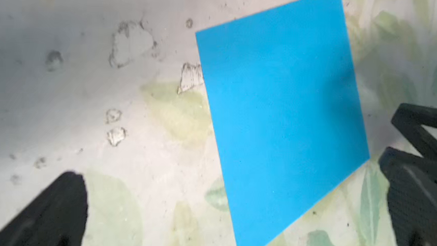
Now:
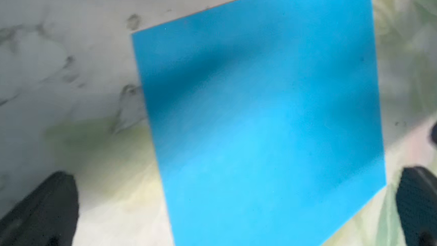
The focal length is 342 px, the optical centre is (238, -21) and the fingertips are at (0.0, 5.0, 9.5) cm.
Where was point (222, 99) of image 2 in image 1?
[247, 79]
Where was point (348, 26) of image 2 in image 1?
[328, 35]
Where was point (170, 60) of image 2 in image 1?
[217, 50]
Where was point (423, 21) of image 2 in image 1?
[382, 37]
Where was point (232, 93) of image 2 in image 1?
[253, 75]
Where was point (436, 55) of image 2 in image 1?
[396, 65]
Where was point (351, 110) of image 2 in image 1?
[336, 98]
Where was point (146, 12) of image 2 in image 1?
[196, 18]
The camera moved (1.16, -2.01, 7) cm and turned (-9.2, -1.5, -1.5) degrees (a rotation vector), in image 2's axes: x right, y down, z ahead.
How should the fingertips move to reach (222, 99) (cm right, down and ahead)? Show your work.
Match in image 1: (247, 79)
Lens distortion: small
With the camera's turn undone = (247, 79) rotated by (9.2, 1.5, 1.5) degrees = (254, 22)
Parallax in y = 22 - 99 = -77 px
Pixels from centre = 22 - (-21) = 43 px
Depth = (focal length * move down - pixels from centre * move ahead) / parallax = (342 * (-2.01) - 43 * 7) / (-77) = (-687.42 - 301) / (-77) = -988.42 / (-77) = 12.8 cm
Right of the camera: about -0.6 cm
Down from the camera: about 4.2 cm
From the fingertips = (right, down, depth) - fingertips = (-0.6, 4.2, 12.8) - (0.0, 5.0, 9.5) = (-0.6, -0.8, 3.3) cm
Would closing now pinch that exact spot? no
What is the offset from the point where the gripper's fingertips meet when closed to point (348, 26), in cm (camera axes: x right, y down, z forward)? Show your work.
Match in image 1: (328, 35)
Lens distortion: small
With the camera's turn undone = (328, 35) rotated by (9.2, 1.5, 1.5) degrees = (336, -18)
Parallax in y = -18 - 26 = -44 px
Pixels from centre = -18 - (-21) = 3 px
Depth = (focal length * move down - pixels from centre * move ahead) / parallax = (342 * (-2.01) - 3 * 7) / (-44) = (-687.42 - 21) / (-44) = -708.42 / (-44) = 16.1 cm
Right of the camera = (x - centre x) * depth / focal length = (348 - 238) * 16.1 / 342 = 5.2 cm
Down from the camera = (y - centre y) * depth / focal length = (26 - (-21)) * 16.1 / 342 = 2.2 cm
From the fingertips = (right, down, depth) - fingertips = (5.2, 2.2, 16.1) - (0.0, 5.0, 9.5) = (5.2, -2.8, 6.6) cm
Would closing now pinch that exact spot? no
